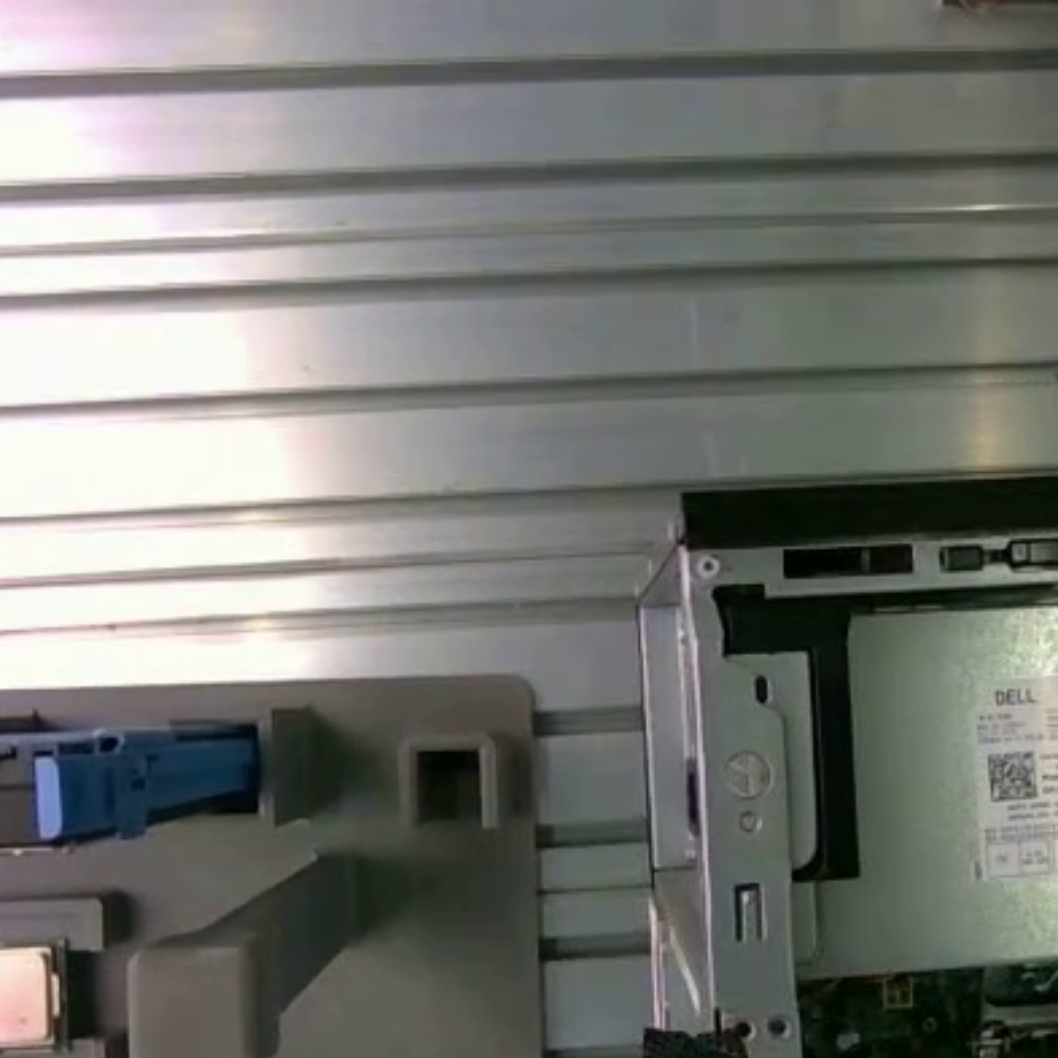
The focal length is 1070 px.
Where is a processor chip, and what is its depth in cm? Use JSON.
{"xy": [4, 1002], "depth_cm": 34.5}
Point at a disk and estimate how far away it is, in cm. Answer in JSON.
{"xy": [14, 798], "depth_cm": 21.7}
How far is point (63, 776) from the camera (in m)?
0.21
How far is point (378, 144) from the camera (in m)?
0.38
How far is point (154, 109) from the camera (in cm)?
37.7
